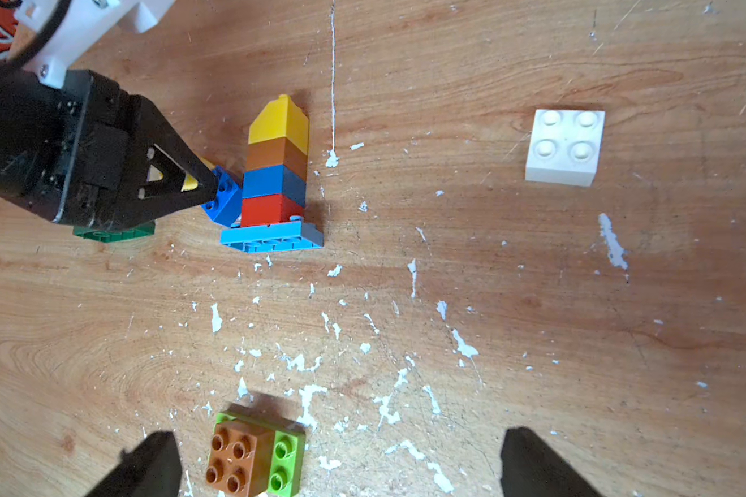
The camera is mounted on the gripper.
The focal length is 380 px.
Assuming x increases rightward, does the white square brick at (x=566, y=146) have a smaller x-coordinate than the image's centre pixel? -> no
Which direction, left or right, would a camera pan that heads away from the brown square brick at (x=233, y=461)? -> right
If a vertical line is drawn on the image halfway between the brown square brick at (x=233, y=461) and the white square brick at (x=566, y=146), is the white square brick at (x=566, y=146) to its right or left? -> right
